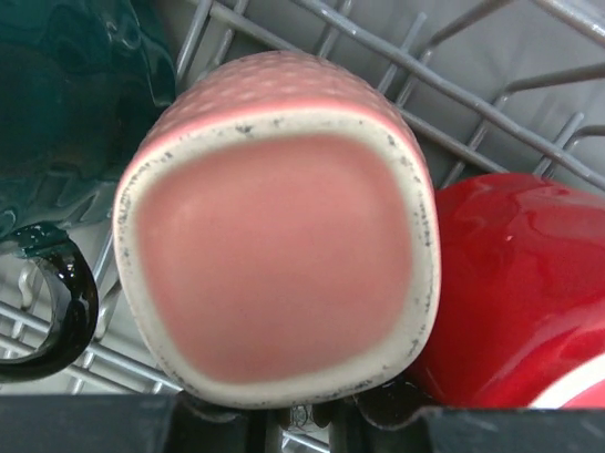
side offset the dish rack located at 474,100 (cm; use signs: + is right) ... 5.3
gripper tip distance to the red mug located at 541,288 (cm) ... 8.4
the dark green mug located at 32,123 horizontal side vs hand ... left
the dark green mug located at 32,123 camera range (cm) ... 7.0
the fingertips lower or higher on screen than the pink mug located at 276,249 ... lower
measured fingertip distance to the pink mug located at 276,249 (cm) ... 8.2
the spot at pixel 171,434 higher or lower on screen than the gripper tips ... lower
